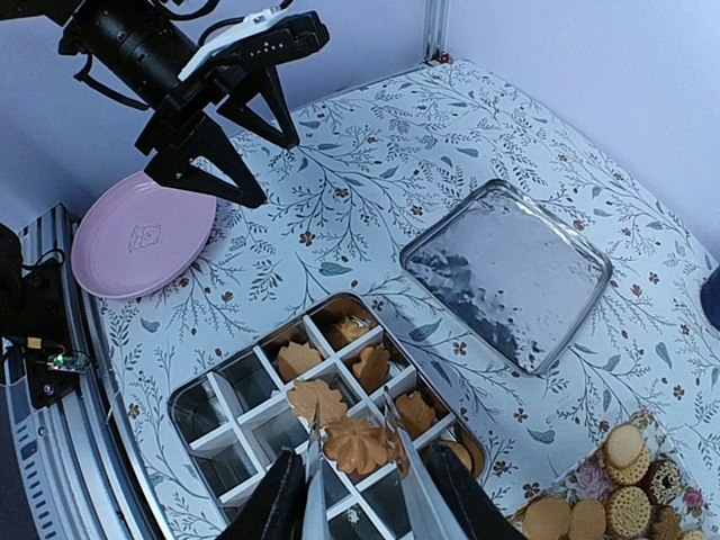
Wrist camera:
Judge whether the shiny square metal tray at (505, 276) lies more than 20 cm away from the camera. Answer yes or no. Yes
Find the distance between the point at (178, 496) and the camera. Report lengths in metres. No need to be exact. 0.26 m, roughly.
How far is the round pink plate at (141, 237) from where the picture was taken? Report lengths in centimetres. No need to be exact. Roughly 41 cm.
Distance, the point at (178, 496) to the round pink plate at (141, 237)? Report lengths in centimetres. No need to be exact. It comes to 30 cm.
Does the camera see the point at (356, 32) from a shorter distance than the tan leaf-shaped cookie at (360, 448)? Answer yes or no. No
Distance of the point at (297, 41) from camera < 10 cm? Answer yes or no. No
